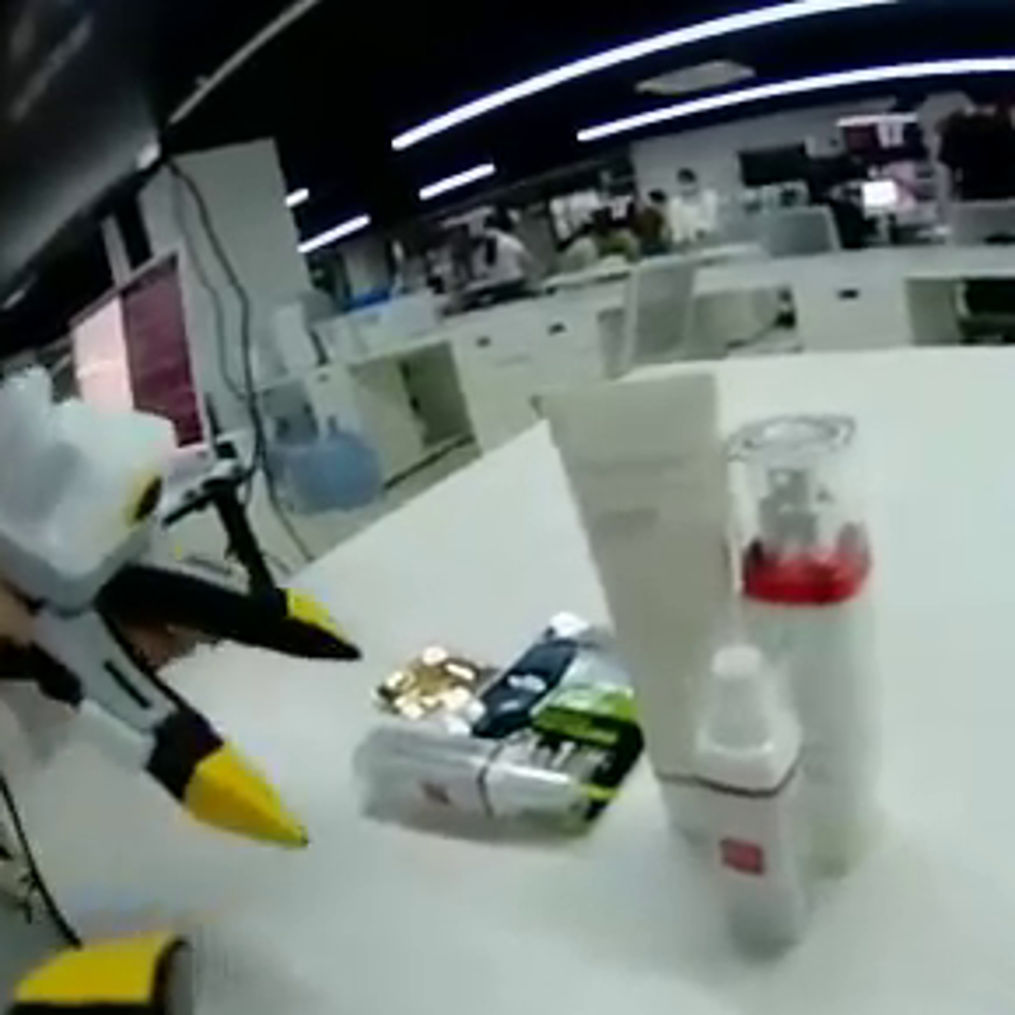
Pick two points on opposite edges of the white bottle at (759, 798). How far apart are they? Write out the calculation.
True span ≈ 2.9 cm
Opposite edges: (703, 802), (801, 796)
Span in the image = √((801 − 703)² + (802 − 796)²) = 98 px
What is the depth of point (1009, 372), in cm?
79.4
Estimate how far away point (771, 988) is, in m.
0.22
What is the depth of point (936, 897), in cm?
23.7
